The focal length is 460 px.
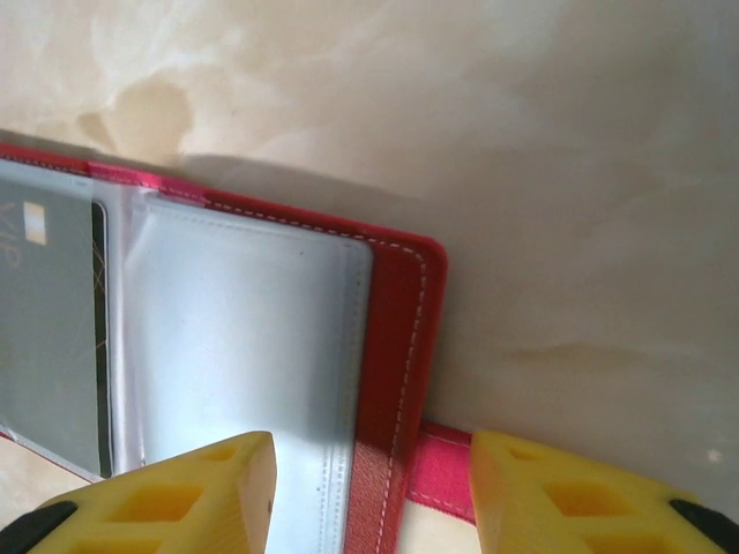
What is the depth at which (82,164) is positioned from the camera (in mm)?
119

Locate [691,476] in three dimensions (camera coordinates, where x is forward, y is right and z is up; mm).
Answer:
(82, 59, -36)

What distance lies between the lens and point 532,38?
0.249ft

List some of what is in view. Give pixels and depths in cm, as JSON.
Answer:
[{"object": "dark card", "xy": [46, 335], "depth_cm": 14.1}, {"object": "card holder", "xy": [398, 347], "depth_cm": 9.4}, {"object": "pale glossy pocket", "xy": [244, 347], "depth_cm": 10.8}]

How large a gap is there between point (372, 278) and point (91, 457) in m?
0.121

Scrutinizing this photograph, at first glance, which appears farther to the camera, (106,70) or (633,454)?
(106,70)

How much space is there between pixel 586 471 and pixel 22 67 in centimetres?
16.8

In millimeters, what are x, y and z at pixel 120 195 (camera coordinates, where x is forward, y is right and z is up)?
(114, -63, 22)

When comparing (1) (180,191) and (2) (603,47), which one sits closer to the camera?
(2) (603,47)

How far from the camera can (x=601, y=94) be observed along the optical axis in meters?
0.074

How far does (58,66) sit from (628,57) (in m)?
0.135

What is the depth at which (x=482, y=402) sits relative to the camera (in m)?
0.095

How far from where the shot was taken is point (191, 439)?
0.123 meters

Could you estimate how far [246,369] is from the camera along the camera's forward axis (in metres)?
0.110

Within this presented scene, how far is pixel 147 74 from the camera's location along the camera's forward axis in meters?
0.109

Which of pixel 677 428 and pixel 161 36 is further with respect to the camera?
pixel 161 36

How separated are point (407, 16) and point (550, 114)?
32 millimetres

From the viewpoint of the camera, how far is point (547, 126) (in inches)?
3.08
